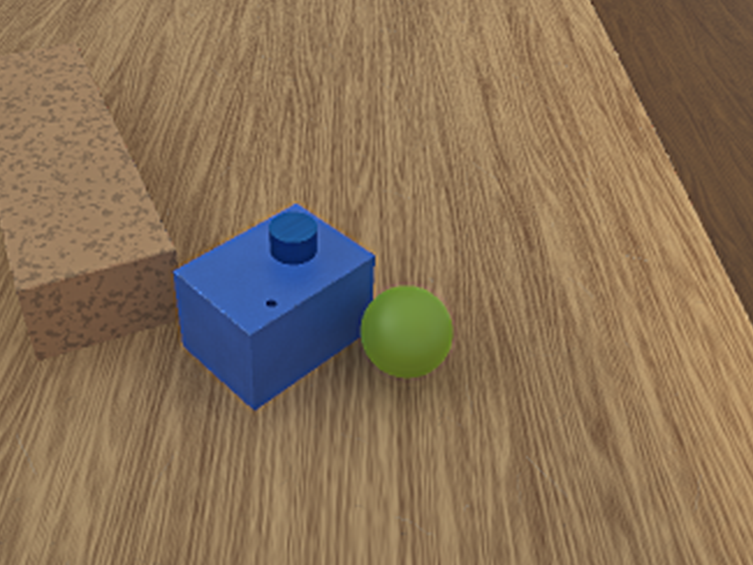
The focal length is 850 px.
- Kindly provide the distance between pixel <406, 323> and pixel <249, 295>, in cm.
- 6.6 centimetres.
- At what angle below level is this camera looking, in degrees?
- 42 degrees.
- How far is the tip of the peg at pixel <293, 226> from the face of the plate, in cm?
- 1.3 centimetres.
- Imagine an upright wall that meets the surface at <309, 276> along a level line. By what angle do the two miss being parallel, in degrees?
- 89 degrees.
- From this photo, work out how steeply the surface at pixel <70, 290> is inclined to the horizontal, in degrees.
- 89 degrees.
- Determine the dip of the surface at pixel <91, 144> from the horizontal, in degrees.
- 0 degrees.
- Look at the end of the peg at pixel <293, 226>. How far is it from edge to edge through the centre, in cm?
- 2.1 centimetres.
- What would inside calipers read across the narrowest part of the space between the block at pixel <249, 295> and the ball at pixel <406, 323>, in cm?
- 0.4 centimetres.
